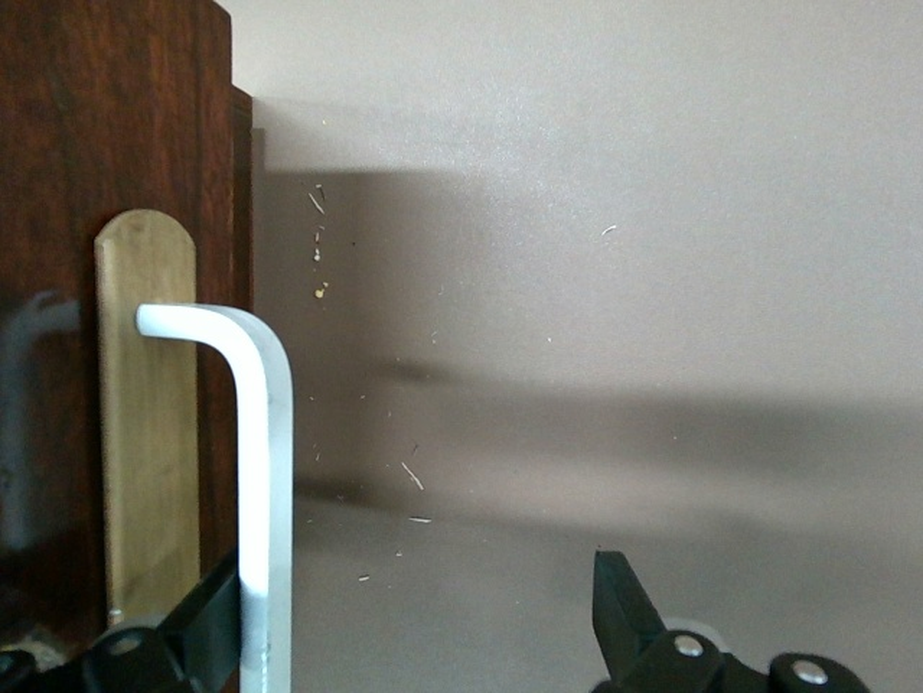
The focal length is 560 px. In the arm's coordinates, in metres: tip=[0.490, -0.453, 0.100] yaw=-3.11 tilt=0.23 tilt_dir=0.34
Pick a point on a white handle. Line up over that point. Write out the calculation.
White handle: pixel (251, 347)
Going straight down, the gripper lands at: (493, 446)
Error right in the picture ~ -0.030 m
Error up in the picture ~ 0.069 m
Picture right, in the arm's axes = (cos(yaw), sin(yaw)) = (cos(-3.11), sin(-3.11)) = (-1.000, -0.032)
Picture up, in the arm's axes = (-sin(yaw), cos(yaw)) = (0.032, -1.000)
Move = error right * picture right + error up * picture up = -0.030 * (-1.000, -0.032) + 0.069 * (0.032, -1.000) = (0.032, -0.068) m
Goal = tip + move = (0.490, -0.453) + (0.032, -0.068) = (0.522, -0.521) m
Distance to move = sqrt(0.032**2 + (-0.068)**2) = 0.075 m
Lined up to begin with (within 0.02 m)? 0.075 >= 0.02, so no
